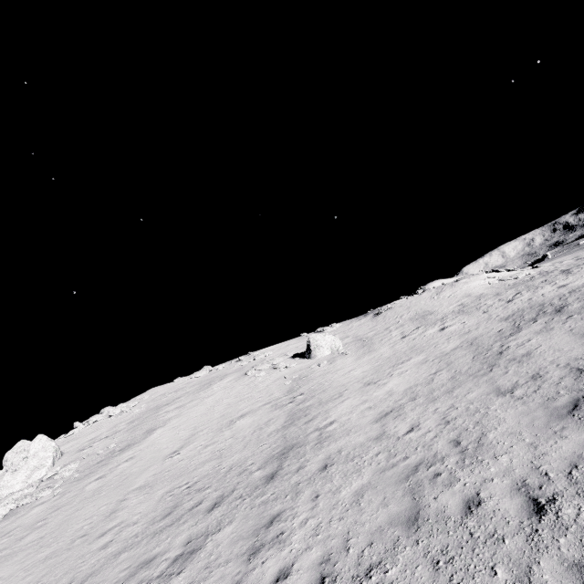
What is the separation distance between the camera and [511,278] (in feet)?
102

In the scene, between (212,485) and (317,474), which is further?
(212,485)

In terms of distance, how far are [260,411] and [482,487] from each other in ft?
46.3

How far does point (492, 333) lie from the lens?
52.3 ft

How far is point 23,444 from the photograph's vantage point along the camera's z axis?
121 feet

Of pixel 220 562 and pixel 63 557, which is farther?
pixel 63 557

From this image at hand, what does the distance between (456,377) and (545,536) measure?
8.35 m

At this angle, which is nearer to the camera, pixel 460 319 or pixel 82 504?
pixel 82 504

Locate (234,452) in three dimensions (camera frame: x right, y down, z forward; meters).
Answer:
(-2.73, 7.66, 13.96)

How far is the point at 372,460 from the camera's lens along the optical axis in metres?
8.81

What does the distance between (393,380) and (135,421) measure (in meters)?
22.9

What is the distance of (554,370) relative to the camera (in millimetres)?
9242

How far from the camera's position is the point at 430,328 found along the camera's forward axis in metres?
23.0

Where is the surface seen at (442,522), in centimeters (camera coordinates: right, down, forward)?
(286, 440, 557)

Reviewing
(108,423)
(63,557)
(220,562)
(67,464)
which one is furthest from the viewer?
(108,423)

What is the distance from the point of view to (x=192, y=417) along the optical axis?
70.8 ft

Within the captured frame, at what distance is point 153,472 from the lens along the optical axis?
15086 mm

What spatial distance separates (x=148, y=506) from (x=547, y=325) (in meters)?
19.2

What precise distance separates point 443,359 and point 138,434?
2185cm

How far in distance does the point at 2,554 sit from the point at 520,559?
63.7 ft

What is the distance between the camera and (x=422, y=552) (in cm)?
514

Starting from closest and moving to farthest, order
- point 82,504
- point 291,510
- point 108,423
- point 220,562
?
point 220,562 → point 291,510 → point 82,504 → point 108,423

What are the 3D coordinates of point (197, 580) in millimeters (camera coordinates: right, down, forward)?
(-2241, 6854, 6930)
